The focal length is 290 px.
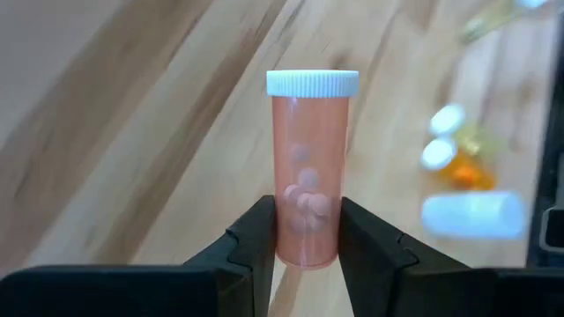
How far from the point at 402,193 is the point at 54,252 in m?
0.24

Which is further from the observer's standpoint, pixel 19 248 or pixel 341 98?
pixel 19 248

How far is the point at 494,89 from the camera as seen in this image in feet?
1.01

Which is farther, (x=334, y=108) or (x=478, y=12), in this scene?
(x=478, y=12)

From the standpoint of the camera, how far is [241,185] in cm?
19.5

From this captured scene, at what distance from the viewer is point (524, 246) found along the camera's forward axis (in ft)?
0.93

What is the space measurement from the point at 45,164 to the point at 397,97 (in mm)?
263

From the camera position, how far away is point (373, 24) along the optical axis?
0.26m

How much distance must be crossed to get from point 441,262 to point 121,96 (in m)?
0.19

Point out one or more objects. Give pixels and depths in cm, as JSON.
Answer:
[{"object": "pink bottle", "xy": [310, 167], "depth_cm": 8.4}]

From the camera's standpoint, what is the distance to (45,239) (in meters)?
0.15

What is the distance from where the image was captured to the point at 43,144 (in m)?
0.16

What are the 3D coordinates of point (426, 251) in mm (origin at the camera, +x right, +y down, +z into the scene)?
(33, 21, 66)

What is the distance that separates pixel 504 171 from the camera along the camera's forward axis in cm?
29.1

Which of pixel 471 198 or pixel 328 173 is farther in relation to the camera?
pixel 471 198

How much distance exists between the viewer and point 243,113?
0.20 m

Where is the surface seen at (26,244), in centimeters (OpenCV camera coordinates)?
(-13.6, 4.4, 14.9)

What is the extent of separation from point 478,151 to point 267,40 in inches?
9.15
